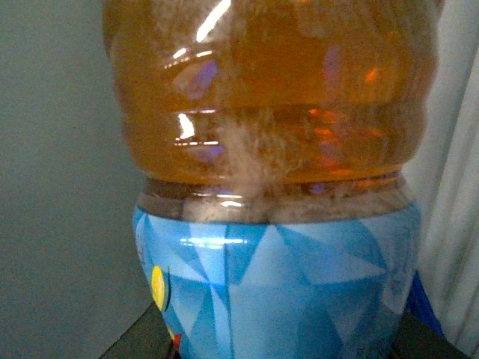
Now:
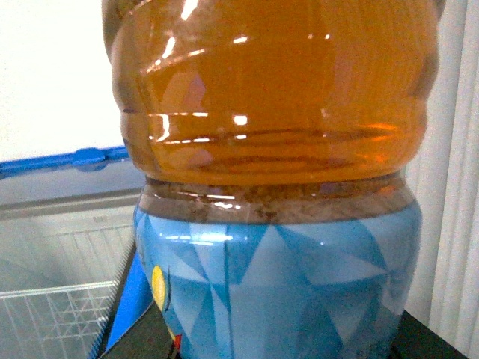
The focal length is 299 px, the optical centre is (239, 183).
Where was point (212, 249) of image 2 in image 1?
moved
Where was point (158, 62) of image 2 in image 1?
moved
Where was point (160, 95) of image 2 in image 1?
moved
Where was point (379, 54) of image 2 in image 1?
moved
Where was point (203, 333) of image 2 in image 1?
moved
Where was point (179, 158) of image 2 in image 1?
moved
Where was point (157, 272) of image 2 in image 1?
on the gripper
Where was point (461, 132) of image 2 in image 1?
out of view
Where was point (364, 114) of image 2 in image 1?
moved
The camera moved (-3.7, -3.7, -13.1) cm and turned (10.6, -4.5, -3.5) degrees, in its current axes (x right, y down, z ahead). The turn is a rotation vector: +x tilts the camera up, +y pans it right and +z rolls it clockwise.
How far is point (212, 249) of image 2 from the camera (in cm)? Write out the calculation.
In image 1: it moved, so can't triangulate
Depth ~ 6.2 cm
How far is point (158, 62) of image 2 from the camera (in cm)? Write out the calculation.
In image 1: it moved, so can't triangulate
Depth ~ 8.8 cm
